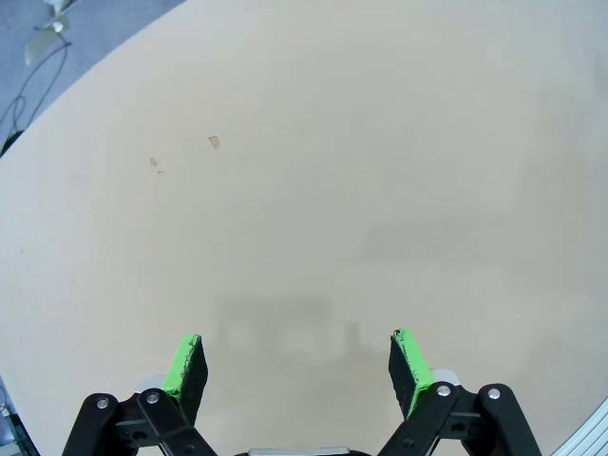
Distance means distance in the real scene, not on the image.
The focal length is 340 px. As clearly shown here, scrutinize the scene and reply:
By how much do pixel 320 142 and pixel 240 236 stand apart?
9.7cm

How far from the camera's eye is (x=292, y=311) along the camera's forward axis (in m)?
0.253

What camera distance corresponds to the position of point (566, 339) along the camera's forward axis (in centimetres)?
22.6

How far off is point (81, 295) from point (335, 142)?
266mm

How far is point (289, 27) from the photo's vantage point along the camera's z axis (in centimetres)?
28.9

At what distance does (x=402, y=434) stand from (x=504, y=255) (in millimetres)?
217

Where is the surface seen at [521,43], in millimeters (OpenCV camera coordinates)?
(224, -196, 266)

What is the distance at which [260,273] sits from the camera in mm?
259

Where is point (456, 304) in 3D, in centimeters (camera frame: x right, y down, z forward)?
(11.7, 5.5, 24.2)

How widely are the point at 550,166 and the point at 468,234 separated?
0.357ft

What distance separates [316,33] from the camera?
285mm

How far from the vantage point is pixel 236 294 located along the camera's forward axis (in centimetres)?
25.9

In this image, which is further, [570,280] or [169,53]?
[169,53]

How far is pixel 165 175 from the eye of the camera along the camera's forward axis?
27.8 centimetres

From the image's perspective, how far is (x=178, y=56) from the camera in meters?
0.296

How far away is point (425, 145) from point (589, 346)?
240 mm

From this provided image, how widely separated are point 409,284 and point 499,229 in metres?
0.088

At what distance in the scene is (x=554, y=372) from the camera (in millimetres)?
224

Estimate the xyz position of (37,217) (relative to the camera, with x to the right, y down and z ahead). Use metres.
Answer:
(-0.281, -0.017, 0.286)
